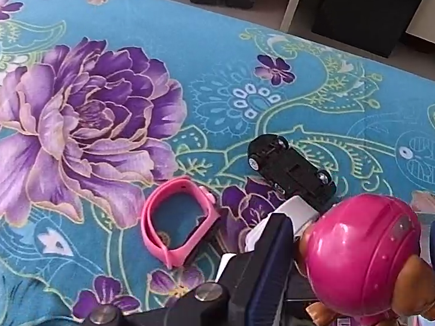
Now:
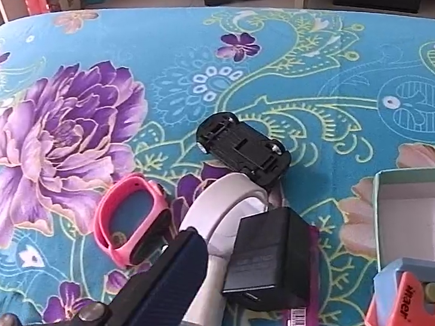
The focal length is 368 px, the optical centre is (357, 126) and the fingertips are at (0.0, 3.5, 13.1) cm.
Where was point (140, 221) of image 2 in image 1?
[191, 224]
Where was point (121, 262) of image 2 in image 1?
[172, 263]
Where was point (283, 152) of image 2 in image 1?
[330, 182]
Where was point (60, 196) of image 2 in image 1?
[90, 182]
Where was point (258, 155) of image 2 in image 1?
[309, 182]
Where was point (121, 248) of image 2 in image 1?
[177, 249]
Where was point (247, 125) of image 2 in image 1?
[296, 151]
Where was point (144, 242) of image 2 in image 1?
[198, 246]
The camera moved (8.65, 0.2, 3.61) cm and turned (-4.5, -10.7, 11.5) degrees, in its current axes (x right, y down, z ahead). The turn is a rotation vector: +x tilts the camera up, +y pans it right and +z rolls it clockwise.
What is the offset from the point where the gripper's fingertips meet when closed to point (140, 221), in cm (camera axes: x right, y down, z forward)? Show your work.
In image 1: (191, 224)
Lens distortion: too large to triangulate
Estimated depth: about 21.0 cm
Right of the camera: about -14.6 cm
Down from the camera: about 6.4 cm
From the fingertips = (right, down, depth) - fingertips = (-14.6, 6.4, 21.0) - (0.0, 3.5, 13.1) = (-14.6, 2.9, 7.9) cm
Is that point where the fingertips would close? no
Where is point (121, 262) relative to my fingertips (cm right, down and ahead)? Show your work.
In image 1: (172, 263)
Lens distortion: too large to triangulate
Estimated depth: about 17.8 cm
Right of the camera: about -14.3 cm
Down from the camera: about 8.3 cm
From the fingertips = (right, down, depth) - fingertips = (-14.3, 8.3, 17.8) - (0.0, 3.5, 13.1) = (-14.3, 4.8, 4.7) cm
Is that point where the fingertips would close? no
